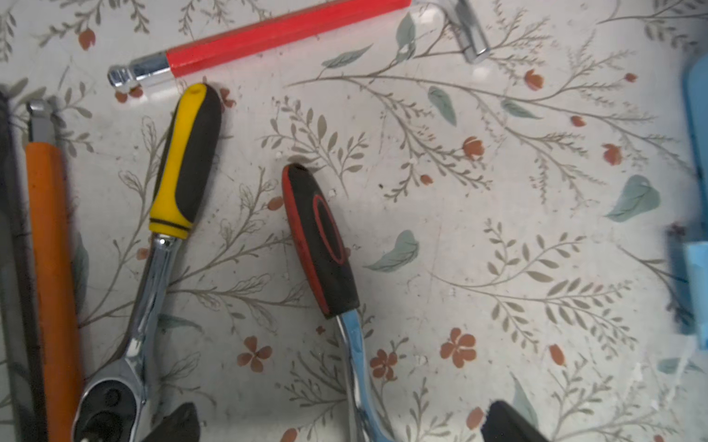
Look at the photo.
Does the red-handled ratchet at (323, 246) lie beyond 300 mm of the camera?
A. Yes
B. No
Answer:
B
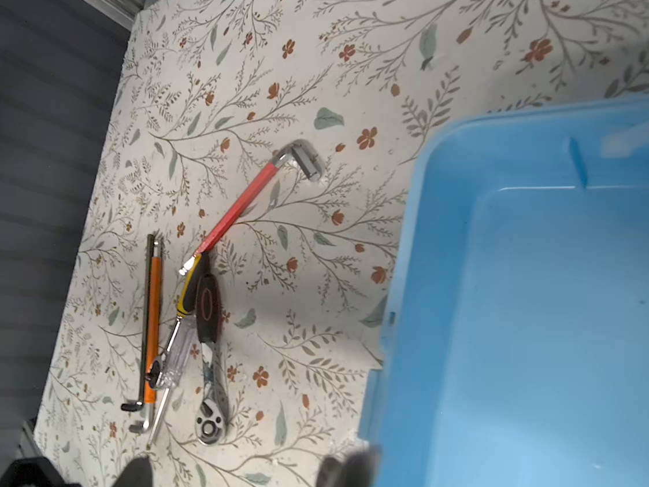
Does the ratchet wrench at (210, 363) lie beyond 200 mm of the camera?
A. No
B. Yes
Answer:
B
